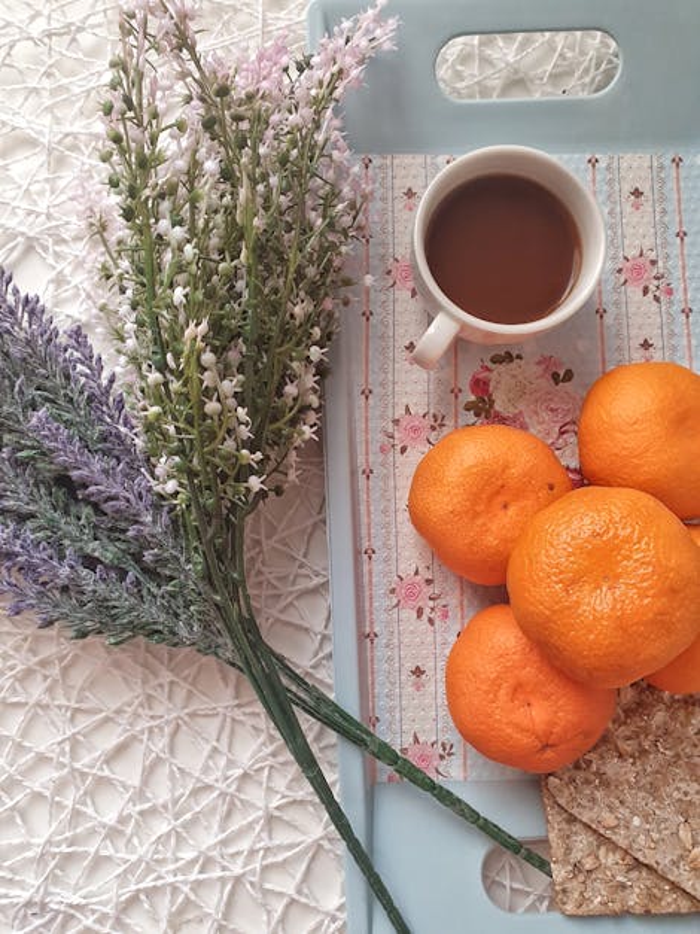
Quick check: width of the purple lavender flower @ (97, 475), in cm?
2.1

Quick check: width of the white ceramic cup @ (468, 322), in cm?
8.3

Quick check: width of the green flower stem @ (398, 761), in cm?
0.7

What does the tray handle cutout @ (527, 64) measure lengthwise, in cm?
8.6

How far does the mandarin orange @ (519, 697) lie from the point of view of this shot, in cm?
61.9

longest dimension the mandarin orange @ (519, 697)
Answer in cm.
7.1

